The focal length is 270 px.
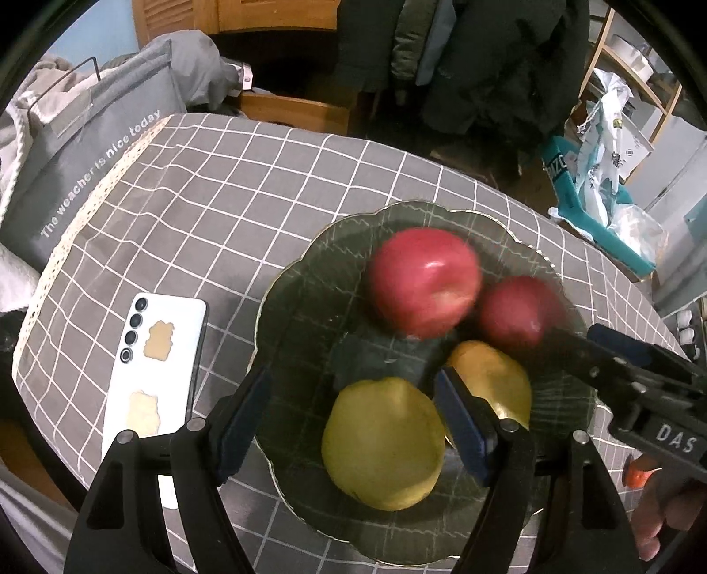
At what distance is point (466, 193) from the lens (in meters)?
0.24

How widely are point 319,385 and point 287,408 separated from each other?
0.03 m

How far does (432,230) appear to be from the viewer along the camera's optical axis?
157mm

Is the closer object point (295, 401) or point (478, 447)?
point (478, 447)

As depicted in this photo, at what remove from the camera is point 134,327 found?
0.16 metres

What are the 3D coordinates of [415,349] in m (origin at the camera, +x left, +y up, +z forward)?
(-0.046, -0.037, 0.190)

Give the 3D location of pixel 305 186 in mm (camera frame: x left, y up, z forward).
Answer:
(43, 103, 234)

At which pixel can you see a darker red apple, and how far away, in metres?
[517, 314], 0.144 metres

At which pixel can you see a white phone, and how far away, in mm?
(155, 389), 145 mm

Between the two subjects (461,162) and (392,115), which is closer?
(392,115)

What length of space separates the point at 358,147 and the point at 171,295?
0.729 ft

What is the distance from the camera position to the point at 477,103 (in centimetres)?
33.5

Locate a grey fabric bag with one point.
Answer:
[89,146]

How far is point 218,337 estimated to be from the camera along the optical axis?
0.18 metres

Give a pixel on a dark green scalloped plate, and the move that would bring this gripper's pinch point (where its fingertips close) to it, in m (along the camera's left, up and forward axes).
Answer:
(301, 283), offset (0.031, 0.044, 0.032)

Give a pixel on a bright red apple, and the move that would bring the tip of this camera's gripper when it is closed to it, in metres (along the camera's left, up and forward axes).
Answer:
(424, 281), offset (-0.039, 0.044, 0.012)

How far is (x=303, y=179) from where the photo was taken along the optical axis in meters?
0.23

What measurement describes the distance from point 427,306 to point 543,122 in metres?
0.51

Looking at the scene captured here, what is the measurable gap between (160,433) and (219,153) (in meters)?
0.27

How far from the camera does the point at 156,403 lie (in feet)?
0.46

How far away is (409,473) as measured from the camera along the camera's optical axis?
0.11 m

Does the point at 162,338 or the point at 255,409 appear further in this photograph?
the point at 162,338
